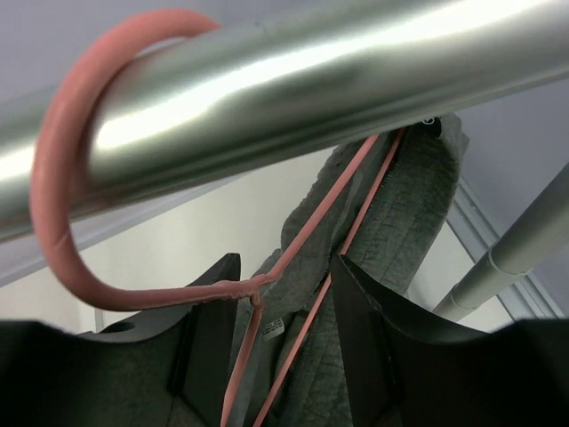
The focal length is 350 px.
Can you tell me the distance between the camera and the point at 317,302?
0.24 m

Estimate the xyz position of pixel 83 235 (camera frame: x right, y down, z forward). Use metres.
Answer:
(-0.400, 0.035, 0.674)

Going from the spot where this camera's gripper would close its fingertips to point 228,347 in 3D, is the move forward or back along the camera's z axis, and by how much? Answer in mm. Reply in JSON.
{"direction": "back", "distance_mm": 26}

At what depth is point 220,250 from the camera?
2.018ft

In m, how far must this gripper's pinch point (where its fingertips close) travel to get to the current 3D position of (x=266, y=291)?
0.06

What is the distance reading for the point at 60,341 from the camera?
0.129ft

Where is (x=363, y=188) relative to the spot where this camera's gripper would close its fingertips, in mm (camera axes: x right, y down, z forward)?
(55, -40, 97)

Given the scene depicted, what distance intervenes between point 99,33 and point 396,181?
1.204 feet

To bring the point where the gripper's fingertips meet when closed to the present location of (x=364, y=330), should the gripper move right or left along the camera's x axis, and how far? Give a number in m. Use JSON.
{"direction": "right", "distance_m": 0.021}

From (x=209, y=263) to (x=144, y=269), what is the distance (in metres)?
0.12

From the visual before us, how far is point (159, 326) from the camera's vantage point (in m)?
0.07

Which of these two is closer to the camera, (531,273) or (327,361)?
(327,361)

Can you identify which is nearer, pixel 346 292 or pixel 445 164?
pixel 346 292

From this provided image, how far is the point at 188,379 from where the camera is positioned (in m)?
0.08

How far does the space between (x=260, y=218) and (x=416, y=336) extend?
568mm

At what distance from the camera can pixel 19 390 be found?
0.03 m

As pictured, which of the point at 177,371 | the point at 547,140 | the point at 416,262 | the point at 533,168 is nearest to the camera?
the point at 177,371

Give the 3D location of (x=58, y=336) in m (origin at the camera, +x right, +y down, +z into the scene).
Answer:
(-0.026, 0.014, 0.039)

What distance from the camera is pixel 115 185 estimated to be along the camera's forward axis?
2.49 inches

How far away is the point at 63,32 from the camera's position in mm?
372

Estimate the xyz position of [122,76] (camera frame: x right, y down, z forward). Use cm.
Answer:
(-2.9, -2.4, 6.0)

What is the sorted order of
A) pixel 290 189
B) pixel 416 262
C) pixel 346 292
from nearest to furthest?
pixel 346 292 → pixel 416 262 → pixel 290 189

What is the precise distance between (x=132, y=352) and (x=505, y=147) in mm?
563

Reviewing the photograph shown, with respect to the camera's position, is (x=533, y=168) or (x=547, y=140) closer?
(x=547, y=140)

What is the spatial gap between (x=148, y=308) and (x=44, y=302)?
0.71 meters

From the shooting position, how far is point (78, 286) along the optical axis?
64 millimetres

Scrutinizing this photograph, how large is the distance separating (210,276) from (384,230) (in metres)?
0.18
